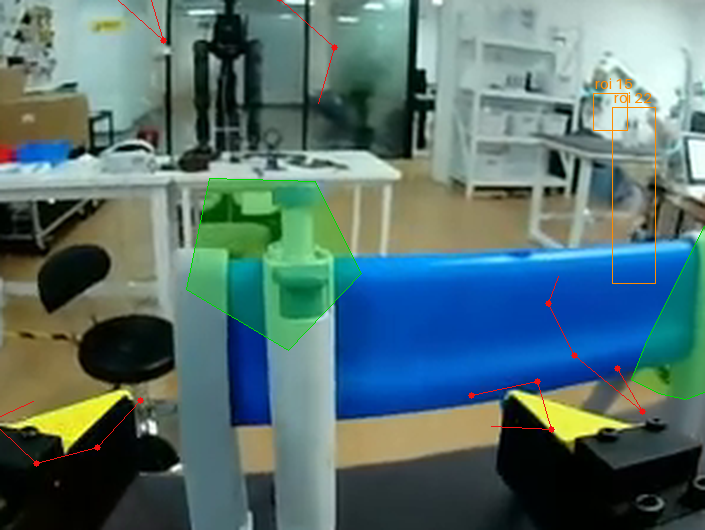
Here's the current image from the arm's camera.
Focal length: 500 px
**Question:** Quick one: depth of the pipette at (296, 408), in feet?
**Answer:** approximately 0.6 feet

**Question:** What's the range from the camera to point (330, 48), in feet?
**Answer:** approximately 17.8 feet

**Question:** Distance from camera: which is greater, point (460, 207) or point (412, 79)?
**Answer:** point (412, 79)

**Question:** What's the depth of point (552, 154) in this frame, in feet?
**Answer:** approximately 15.9 feet

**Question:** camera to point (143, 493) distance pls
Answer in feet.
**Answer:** approximately 1.3 feet

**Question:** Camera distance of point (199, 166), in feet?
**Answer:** approximately 5.6 feet

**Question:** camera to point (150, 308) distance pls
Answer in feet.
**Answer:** approximately 7.3 feet

